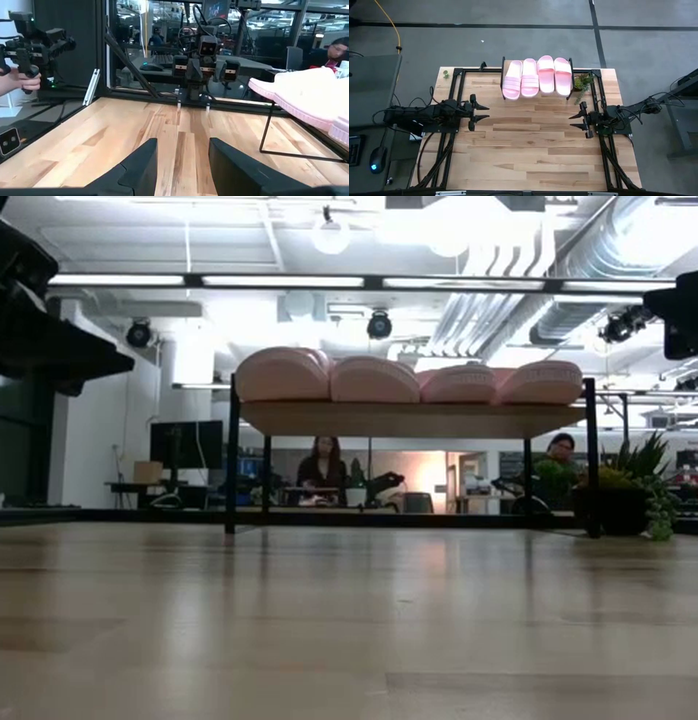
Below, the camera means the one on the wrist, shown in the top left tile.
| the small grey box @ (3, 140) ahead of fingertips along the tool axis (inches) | 8.7 |
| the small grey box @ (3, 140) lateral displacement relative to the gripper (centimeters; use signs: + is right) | -30.9 |
